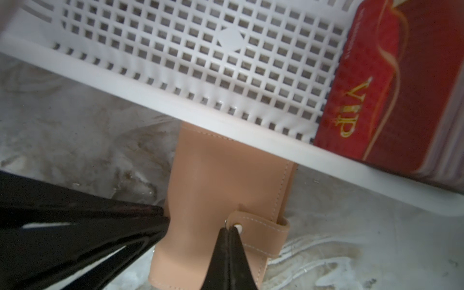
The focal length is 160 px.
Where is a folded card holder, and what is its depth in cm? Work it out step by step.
Pixel: (221, 180)
Endpoints: (166, 204), (288, 230)
Apparent size = sqrt((288 - 166)**2 + (230 - 204)**2) = 125 px
Real size ~ 7.7 cm
Distance from the camera = focal length * real size / apparent size = 160 * 7.7 / 125 = 9.9 cm
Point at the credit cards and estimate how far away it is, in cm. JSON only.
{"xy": [391, 100], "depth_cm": 6.8}
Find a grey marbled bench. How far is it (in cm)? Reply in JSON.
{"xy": [75, 140], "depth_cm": 11.7}
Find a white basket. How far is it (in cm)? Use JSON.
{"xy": [125, 80], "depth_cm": 7.2}
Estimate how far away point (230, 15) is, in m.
0.103
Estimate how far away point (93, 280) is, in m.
0.081
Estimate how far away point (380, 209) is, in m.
0.113
